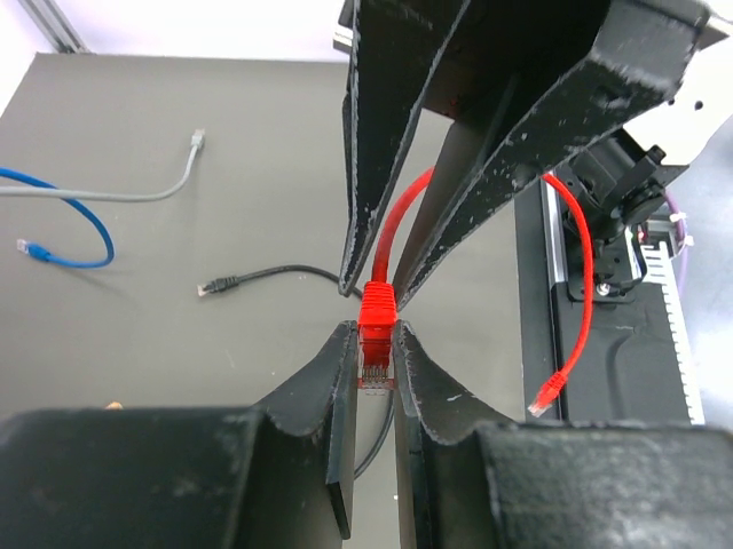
[request] Which of the red plug at x=377, y=315 and the spot at x=142, y=60 is the camera farther from? Use a full sentence.
[reply] For the red plug at x=377, y=315 versus the spot at x=142, y=60, the deeper object is the spot at x=142, y=60.
[request] How much is the distance from the red plug at x=377, y=315 to the spot at x=387, y=192 in cm? Use a full sentence.
[reply] As the crow flies, the red plug at x=377, y=315 to the spot at x=387, y=192 is 4.1 cm.
[request] What's the distance to the spot at x=387, y=192 from the camera position in cm? Use a full sentence.
[reply] The distance from the camera to the spot at x=387, y=192 is 13.7 cm.
